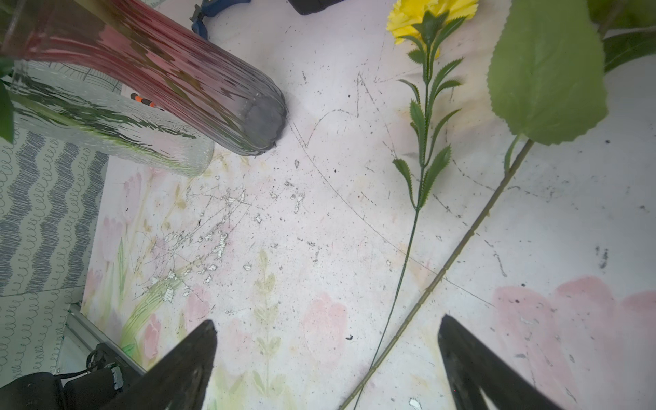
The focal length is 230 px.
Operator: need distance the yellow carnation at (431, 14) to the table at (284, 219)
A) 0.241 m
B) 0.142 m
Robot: A
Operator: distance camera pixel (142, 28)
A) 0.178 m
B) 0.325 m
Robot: A
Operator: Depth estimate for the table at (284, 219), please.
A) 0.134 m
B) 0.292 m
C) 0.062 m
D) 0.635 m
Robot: B
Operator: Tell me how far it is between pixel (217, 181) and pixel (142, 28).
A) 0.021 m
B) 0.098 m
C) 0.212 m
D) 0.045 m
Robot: C
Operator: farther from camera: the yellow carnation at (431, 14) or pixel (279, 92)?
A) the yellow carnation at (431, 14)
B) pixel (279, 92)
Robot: B
